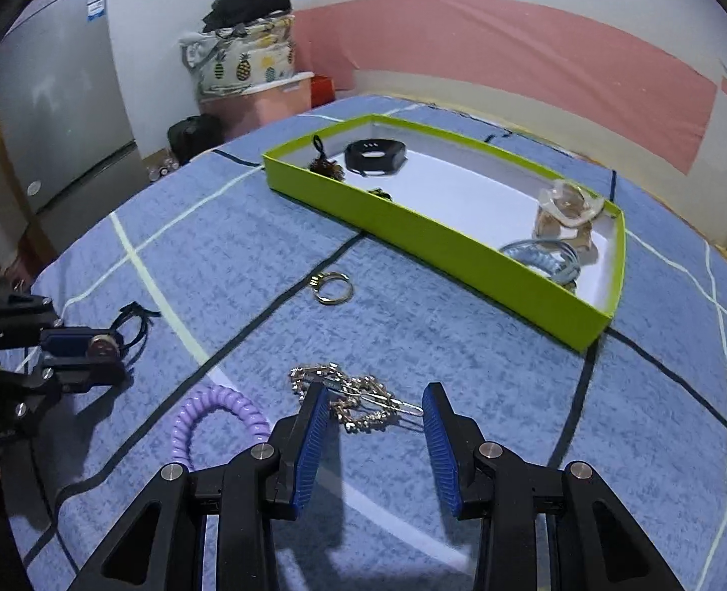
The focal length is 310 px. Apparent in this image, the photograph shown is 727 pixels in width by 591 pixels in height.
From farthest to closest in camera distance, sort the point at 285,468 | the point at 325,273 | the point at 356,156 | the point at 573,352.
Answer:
1. the point at 356,156
2. the point at 325,273
3. the point at 573,352
4. the point at 285,468

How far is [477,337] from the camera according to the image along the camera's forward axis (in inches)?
5.93

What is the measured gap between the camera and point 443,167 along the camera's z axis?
0.277 meters

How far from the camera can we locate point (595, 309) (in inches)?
4.72

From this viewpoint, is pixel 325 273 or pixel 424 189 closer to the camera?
pixel 325 273

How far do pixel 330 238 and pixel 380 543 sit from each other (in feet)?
0.581

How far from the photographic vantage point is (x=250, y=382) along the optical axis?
5.39 inches

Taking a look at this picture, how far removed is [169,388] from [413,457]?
0.125m

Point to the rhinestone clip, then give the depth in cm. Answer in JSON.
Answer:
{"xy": [348, 395], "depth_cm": 13.1}

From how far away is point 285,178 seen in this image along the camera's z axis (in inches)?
9.06

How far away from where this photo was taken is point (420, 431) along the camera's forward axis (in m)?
0.120

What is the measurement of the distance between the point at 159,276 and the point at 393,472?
7.88 inches

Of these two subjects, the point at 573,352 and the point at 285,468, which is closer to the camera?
the point at 285,468

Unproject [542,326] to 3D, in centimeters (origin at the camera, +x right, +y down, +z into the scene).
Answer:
(9.7, 1.6, 14.8)

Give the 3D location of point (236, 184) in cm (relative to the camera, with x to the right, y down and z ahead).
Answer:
(-12.4, -10.9, 27.0)

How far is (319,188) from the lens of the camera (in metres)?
0.210

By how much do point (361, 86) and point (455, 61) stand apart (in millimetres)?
605

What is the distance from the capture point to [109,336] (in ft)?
0.430
